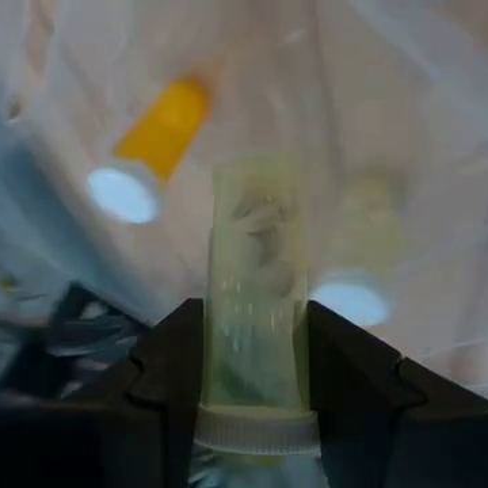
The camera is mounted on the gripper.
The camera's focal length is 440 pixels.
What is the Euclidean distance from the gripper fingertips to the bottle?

0.6 in

